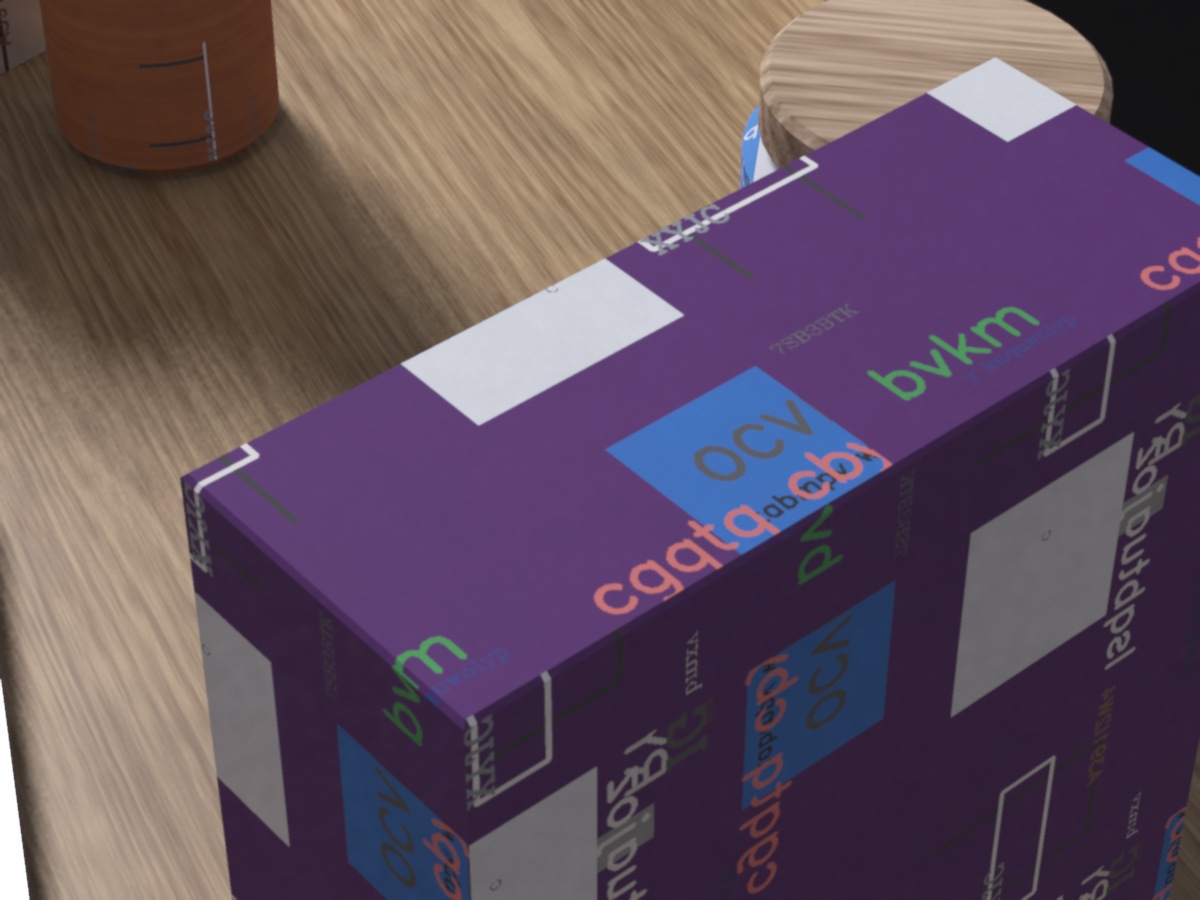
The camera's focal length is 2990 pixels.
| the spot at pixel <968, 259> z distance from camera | 431 mm |
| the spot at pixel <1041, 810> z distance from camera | 480 mm |
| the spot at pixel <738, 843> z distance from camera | 420 mm |
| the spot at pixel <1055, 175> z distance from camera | 447 mm |
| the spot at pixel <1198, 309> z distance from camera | 429 mm |
